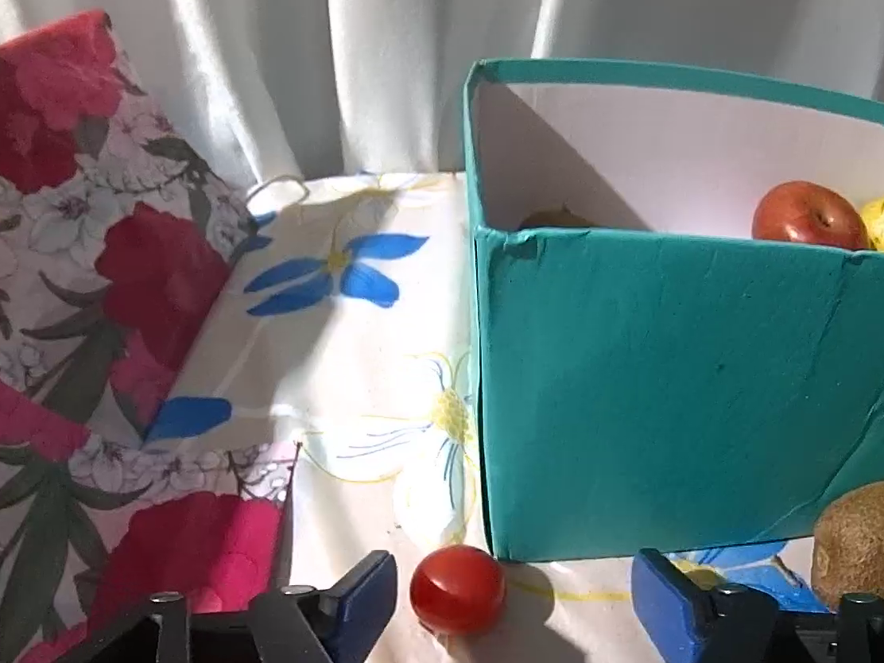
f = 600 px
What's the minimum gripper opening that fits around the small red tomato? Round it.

3 cm.

